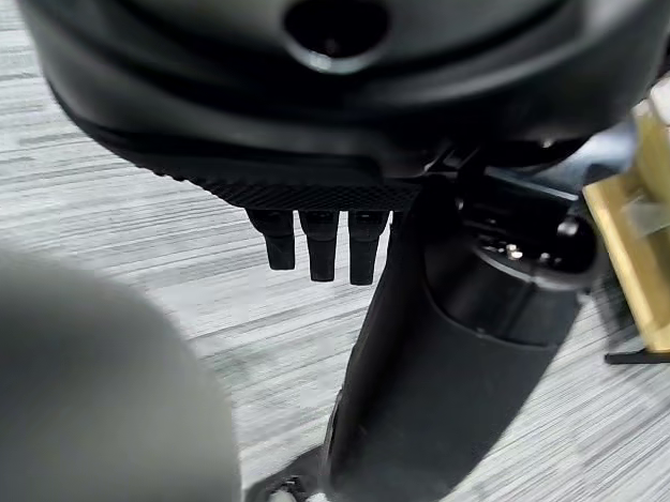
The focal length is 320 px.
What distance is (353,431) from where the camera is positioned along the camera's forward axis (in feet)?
0.26

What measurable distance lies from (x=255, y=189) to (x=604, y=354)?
1.00 m

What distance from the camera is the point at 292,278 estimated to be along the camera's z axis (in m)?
0.59

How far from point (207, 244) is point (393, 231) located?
0.54 m

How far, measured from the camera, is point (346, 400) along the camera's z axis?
0.08 m

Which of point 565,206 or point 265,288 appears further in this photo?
point 265,288

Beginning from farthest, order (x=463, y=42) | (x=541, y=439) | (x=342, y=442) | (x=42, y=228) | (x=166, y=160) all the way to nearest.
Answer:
(x=541, y=439) → (x=42, y=228) → (x=342, y=442) → (x=166, y=160) → (x=463, y=42)

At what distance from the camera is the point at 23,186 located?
0.52 m

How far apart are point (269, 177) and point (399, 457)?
72 mm

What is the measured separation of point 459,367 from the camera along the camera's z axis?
59 millimetres

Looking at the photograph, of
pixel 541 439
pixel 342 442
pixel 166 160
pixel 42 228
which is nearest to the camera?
pixel 166 160

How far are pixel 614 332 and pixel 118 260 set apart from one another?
3.610ft

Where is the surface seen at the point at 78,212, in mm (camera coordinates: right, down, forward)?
(-398, -59, 530)

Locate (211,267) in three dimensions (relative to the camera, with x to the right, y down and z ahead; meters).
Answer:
(-0.206, 0.028, 0.556)

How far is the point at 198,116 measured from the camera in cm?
5.4

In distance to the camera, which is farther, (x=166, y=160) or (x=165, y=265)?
(x=165, y=265)

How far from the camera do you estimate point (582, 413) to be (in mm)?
701

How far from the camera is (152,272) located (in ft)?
1.74

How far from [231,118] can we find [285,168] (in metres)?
0.01

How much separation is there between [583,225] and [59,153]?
27.61 inches

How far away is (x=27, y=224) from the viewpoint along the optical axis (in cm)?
50.9

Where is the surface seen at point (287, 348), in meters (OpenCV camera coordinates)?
(-0.080, 0.168, 0.558)

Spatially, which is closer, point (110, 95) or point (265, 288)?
point (110, 95)
